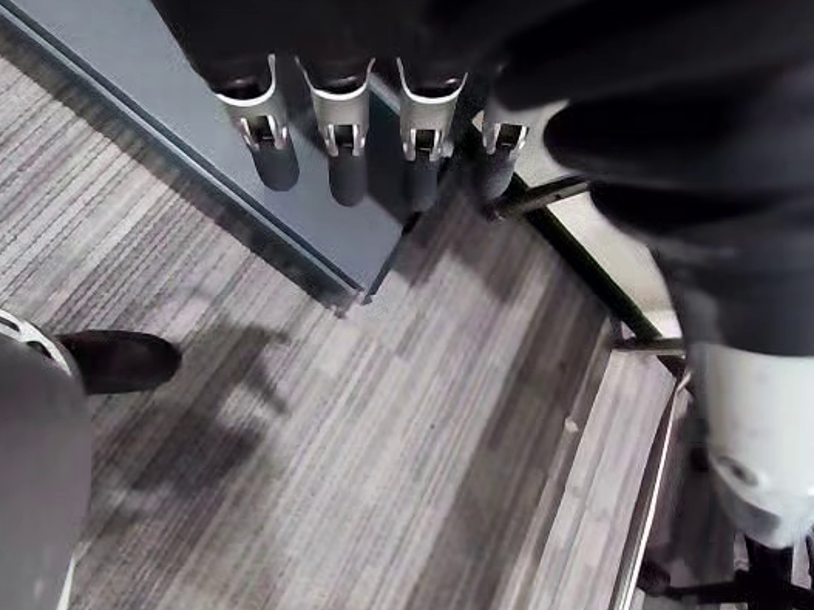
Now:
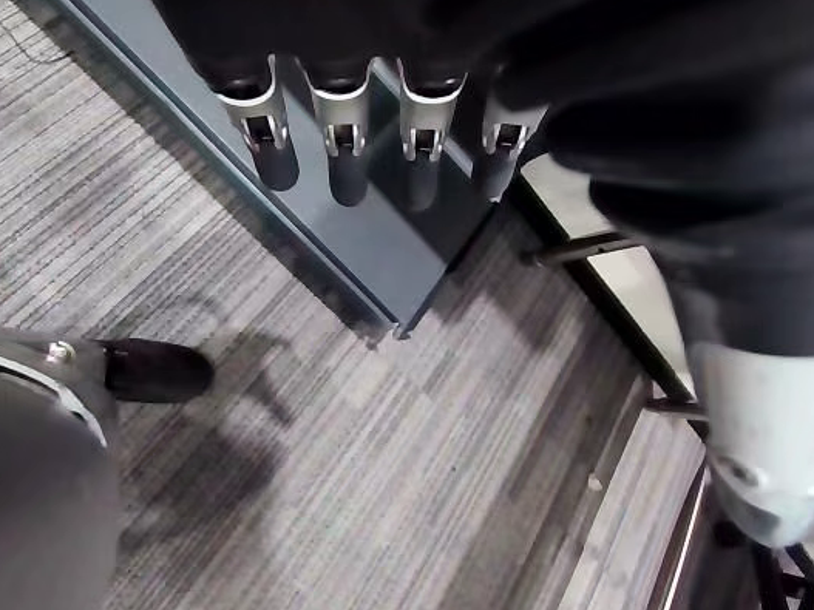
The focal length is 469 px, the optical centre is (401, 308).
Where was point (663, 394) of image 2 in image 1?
[632, 334]
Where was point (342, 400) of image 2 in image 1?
[315, 371]
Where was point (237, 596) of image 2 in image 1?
[230, 569]
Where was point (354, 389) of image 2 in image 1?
[327, 359]
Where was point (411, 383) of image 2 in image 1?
[383, 347]
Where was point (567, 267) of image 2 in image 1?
[529, 218]
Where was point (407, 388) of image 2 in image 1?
[379, 352]
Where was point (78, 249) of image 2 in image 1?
[19, 244]
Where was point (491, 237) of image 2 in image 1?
[451, 193]
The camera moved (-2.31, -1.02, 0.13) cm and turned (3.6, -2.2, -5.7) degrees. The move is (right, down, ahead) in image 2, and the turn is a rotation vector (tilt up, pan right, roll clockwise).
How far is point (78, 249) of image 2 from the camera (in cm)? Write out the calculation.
Match in image 1: (19, 244)
Lens distortion: small
Without the rotation = (19, 244) rotated by (-3.6, 2.2, 5.7) degrees = (58, 240)
Parallax in x = 58 − 78 = -20 px
Pixels from centre = 58 − 401 = -343 px
Depth = (focal length × move right − pixels from centre × move ahead) ÷ parallax = (469 × (-2.31) − (-343) × 0.13) ÷ (-20) = (-1083.39 − (-44.59)) ÷ (-20) = -1038.8 ÷ (-20) = 51.9 cm
